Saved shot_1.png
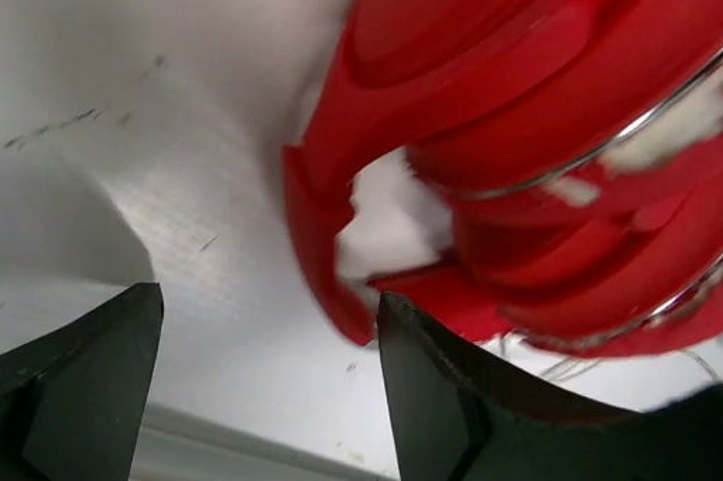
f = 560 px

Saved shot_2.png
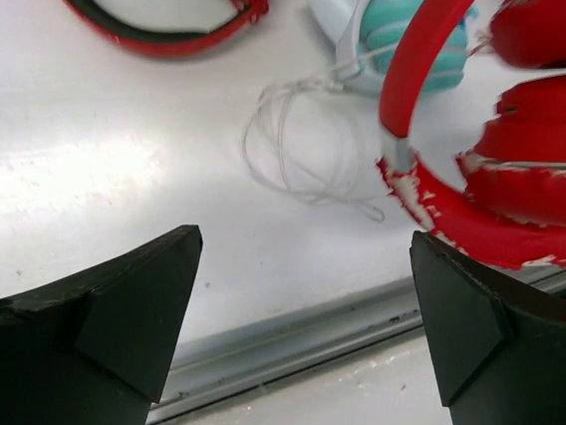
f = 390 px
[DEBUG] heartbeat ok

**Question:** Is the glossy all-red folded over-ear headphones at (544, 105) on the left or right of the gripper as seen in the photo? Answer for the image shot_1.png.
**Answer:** Right

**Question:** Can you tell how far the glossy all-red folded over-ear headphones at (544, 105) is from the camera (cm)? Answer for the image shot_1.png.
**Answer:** 8.5 cm

